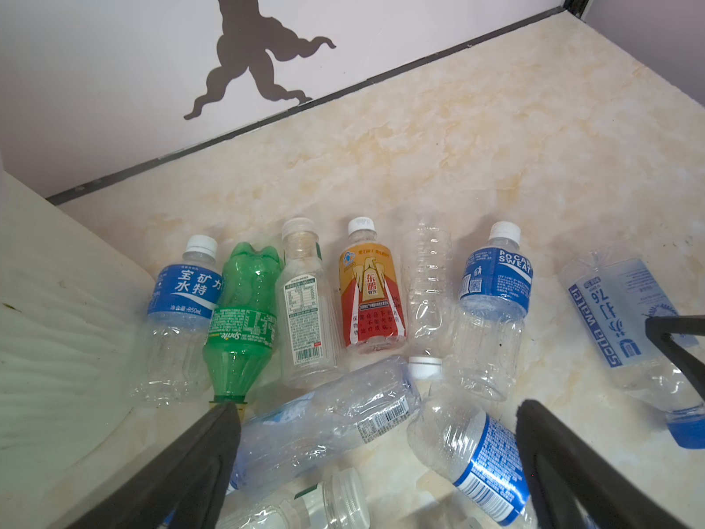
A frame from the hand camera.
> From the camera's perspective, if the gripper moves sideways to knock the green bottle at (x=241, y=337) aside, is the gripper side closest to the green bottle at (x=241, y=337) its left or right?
left
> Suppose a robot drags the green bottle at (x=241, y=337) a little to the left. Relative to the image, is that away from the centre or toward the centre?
away from the centre
